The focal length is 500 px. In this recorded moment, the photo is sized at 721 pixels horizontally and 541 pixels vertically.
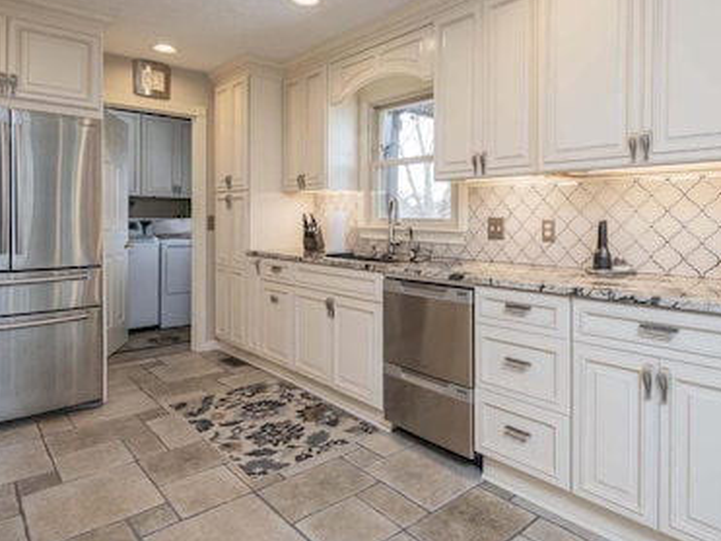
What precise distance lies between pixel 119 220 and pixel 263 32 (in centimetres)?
228

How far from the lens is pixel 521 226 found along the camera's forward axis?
271cm

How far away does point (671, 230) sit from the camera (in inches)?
83.4

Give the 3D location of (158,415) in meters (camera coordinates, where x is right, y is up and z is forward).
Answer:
(-1.20, -0.85, 3.17)

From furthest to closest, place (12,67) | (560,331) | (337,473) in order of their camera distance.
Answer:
(12,67) > (337,473) > (560,331)

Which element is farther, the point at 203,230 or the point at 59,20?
the point at 203,230

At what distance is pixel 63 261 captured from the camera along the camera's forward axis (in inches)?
122

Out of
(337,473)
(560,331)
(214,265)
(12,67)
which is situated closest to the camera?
(560,331)

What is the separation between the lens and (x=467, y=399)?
2.35m

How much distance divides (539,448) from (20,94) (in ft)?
10.9

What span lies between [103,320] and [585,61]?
3130 mm

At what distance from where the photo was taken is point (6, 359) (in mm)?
2984

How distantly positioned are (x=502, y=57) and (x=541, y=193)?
74 cm

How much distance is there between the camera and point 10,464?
2600 millimetres

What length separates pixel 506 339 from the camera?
2147 millimetres

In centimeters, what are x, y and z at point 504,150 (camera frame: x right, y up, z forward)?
(73, 60, 240)

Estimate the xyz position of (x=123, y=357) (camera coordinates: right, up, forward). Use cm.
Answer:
(-202, -72, 450)

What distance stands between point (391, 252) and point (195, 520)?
6.33ft

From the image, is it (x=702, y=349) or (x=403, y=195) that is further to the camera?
(x=403, y=195)

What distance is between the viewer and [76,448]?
2754 millimetres

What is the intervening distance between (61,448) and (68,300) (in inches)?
33.9

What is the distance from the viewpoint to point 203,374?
3960 millimetres

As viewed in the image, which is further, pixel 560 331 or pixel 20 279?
pixel 20 279
